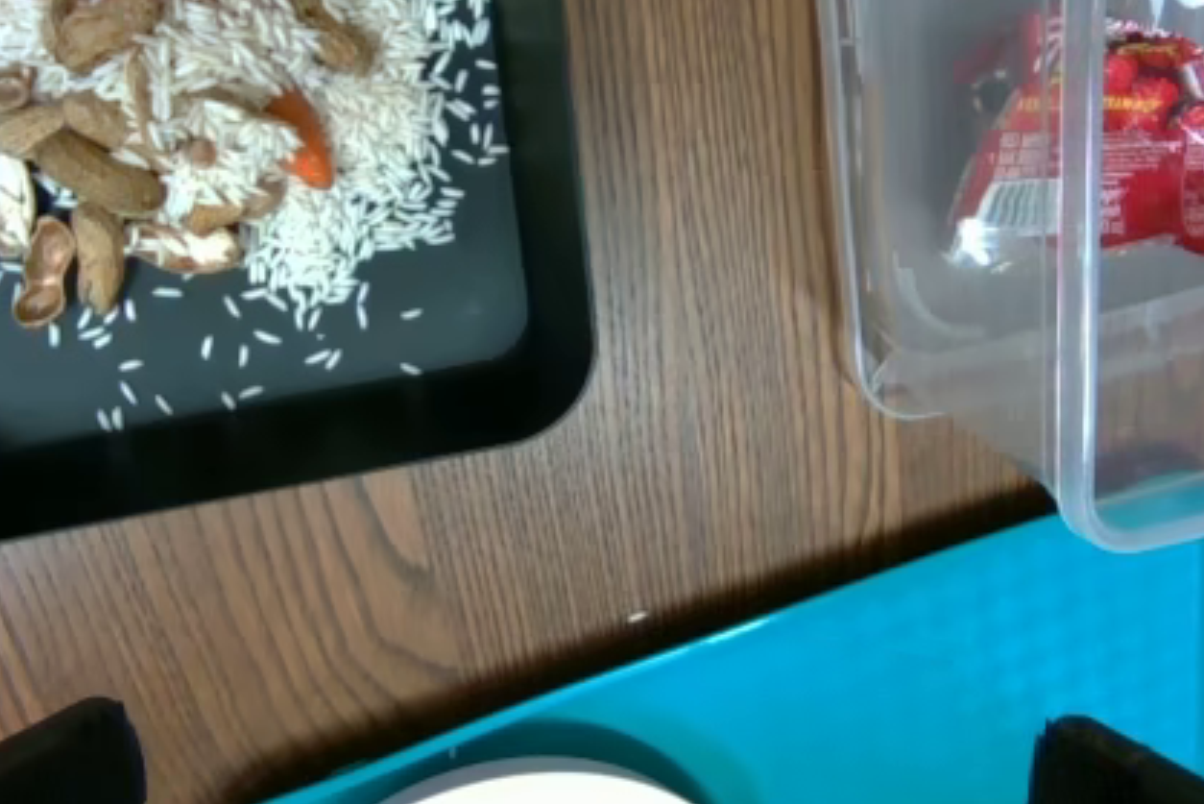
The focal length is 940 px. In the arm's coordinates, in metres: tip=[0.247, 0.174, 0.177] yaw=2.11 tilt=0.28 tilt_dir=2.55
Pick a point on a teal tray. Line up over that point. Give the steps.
Teal tray: pixel (836, 721)
Going straight down, the gripper lands at: (420, 330)
Gap right in the picture ~ 0.146 m
Gap up in the picture ~ -0.156 m
Picture right, in the arm's axes = (cos(yaw), sin(yaw)) = (cos(2.11), sin(2.11)) = (-0.513, 0.858)
Picture up, in the arm's axes = (-sin(yaw), cos(yaw)) = (-0.858, -0.513)
Move = gap right * picture right + gap up * picture up = 0.146 * (-0.513, 0.858) + (-0.156) * (-0.858, -0.513) = (0.059, 0.205) m
Goal = tip + move = (0.247, 0.174) + (0.059, 0.205) = (0.306, 0.379) m
Distance to move = sqrt(0.059**2 + 0.205**2) = 0.213 m
Lined up before moving (within 0.02 m)? 0.213 >= 0.02, so no
